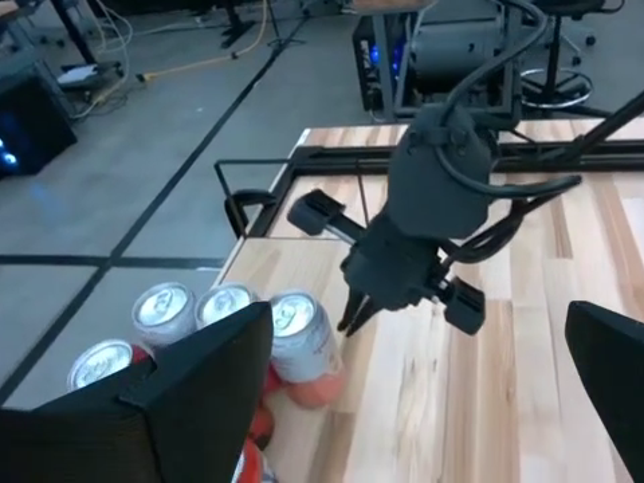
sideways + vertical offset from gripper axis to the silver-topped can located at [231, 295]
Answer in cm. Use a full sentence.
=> The sideways and vertical offset from the gripper's axis to the silver-topped can located at [231, 295] is 15.5 cm left and 13.5 cm down.
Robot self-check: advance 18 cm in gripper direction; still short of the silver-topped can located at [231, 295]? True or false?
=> True
